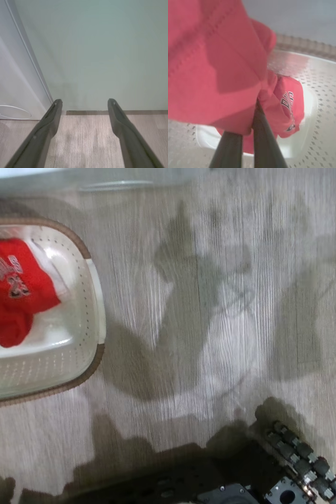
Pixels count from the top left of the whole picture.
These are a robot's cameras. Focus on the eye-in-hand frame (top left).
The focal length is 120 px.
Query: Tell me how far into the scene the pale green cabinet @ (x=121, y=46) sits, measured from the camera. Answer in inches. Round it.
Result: 8 in.
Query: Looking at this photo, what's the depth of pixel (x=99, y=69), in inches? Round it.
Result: 10 in.
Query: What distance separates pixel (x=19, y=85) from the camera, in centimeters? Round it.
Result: 26 cm.
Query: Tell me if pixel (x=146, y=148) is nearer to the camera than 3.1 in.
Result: Yep.
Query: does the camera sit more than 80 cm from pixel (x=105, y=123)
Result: Nope.
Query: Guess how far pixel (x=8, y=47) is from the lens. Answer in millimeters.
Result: 192 mm.
